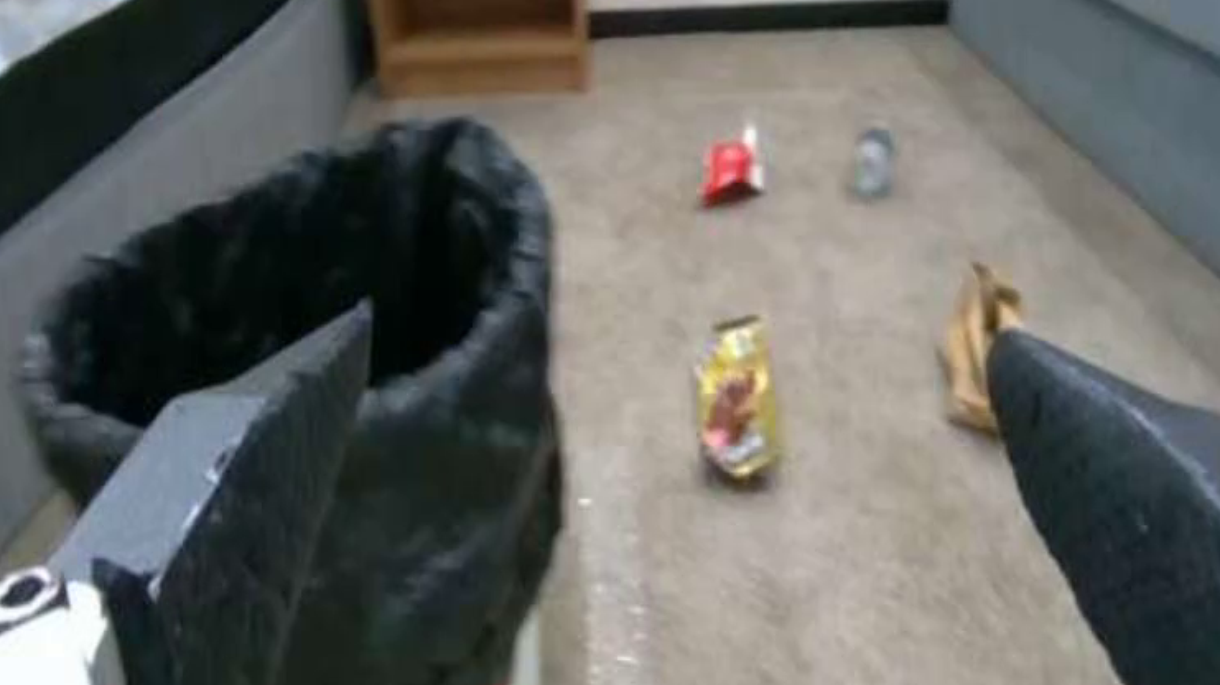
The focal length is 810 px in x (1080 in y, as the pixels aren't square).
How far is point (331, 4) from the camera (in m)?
1.421
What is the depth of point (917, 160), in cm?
125.7
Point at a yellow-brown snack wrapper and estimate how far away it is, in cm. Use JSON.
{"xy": [738, 397], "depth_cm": 79.2}
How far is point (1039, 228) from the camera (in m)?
1.071
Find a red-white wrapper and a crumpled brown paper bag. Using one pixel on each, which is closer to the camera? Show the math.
Red-white wrapper: pixel (728, 172), depth ≈ 114.6 cm
Crumpled brown paper bag: pixel (965, 344), depth ≈ 81.5 cm
Comparison: 81.5 < 114.6
Closer to the camera: crumpled brown paper bag
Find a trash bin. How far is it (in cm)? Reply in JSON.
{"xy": [428, 527], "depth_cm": 34.3}
